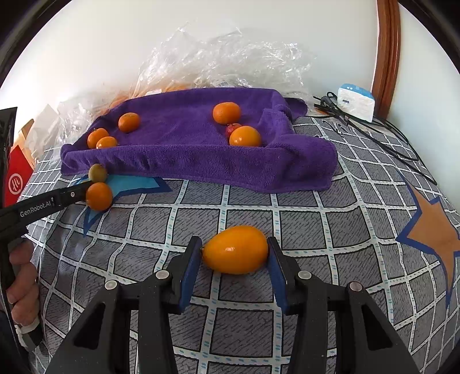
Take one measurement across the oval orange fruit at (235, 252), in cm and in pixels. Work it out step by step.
True size: about 3.0 cm
Endpoints: (233, 226), (237, 274)
Apparent size = sqrt((237 - 233)^2 + (274 - 226)^2) = 48 px
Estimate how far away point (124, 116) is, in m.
0.24
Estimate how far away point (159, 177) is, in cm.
18.1
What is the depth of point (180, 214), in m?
0.15
